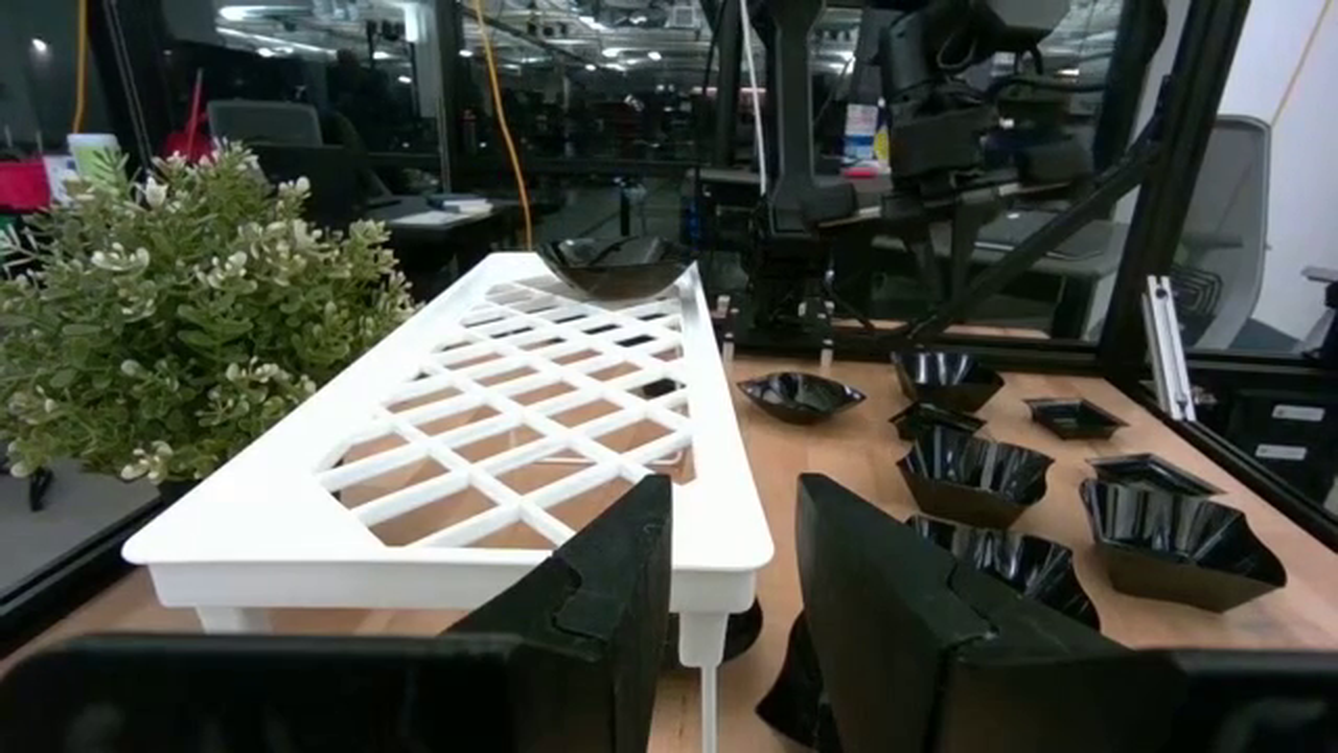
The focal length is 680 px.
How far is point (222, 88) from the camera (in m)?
3.024
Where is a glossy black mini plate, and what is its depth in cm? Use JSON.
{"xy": [801, 398], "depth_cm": 60.3}
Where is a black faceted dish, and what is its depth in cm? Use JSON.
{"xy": [1182, 551], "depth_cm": 38.1}
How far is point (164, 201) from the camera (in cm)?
28.4
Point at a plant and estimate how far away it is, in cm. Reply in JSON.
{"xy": [193, 306], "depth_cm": 26.6}
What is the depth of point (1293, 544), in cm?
42.9
